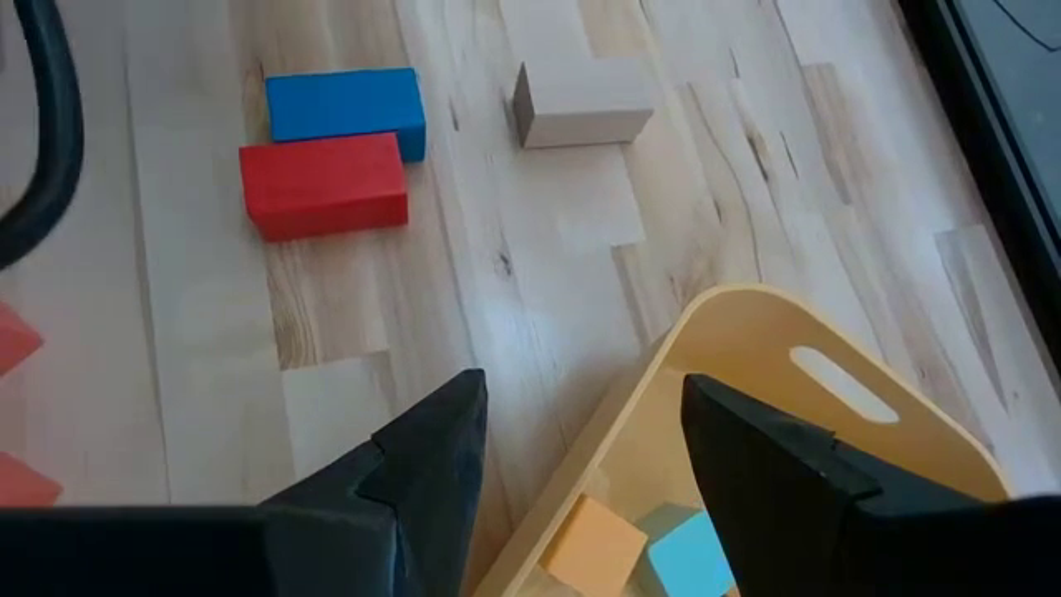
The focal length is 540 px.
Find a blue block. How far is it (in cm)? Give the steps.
Position in the image: (345, 101)
Opposite edges: (269, 114), (423, 114)
Size in the image = 423 - 269 = 154 px
Physical size ≈ 6.0 cm
Distance = focal length · physical size / size in the image = 540 · 6.0 / 154 = 21.0 cm
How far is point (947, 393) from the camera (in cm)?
28.2
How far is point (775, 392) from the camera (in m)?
0.23
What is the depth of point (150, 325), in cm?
20.9
